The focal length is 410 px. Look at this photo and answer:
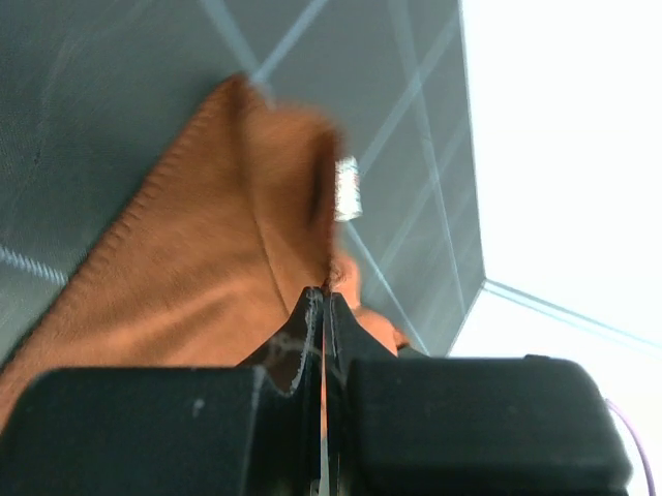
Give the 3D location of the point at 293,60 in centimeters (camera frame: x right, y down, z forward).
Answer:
(-1.8, -9.0, 19.1)

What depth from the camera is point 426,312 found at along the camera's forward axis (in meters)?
0.525

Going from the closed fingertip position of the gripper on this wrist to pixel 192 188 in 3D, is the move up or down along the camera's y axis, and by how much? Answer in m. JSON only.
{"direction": "up", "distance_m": 0.043}

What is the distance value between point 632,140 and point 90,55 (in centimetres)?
42.0

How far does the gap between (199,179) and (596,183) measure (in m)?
0.431

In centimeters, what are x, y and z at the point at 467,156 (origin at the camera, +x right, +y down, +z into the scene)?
(14.8, -10.3, 44.3)

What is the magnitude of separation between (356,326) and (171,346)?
10.3 centimetres

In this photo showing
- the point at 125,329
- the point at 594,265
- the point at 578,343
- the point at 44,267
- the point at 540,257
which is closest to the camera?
the point at 44,267

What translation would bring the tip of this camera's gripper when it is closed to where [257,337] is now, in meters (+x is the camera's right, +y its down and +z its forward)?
(-0.036, 0.028, 0.065)

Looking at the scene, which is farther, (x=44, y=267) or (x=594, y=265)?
(x=594, y=265)

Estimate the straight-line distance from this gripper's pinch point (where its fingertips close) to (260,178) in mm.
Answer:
62

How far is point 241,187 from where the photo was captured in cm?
18.0

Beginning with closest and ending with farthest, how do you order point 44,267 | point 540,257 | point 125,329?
1. point 44,267
2. point 125,329
3. point 540,257

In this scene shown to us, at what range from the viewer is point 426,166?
365mm

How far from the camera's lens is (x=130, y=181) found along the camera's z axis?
0.481 ft

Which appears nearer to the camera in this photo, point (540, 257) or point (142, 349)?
point (142, 349)

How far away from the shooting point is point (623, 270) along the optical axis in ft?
1.811

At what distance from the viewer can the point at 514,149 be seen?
445 millimetres

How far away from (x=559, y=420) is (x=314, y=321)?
0.273 ft

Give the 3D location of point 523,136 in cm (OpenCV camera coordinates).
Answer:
(20.0, -11.9, 42.1)

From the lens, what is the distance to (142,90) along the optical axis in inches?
5.49

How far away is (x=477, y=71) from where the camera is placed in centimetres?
37.1

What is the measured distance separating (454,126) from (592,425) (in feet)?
1.280

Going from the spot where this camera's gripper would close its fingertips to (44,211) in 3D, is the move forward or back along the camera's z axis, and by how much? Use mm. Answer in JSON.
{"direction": "back", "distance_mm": 22}

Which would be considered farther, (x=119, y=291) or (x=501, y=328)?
(x=501, y=328)

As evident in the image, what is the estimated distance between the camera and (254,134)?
6.58 inches

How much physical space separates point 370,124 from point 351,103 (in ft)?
0.097
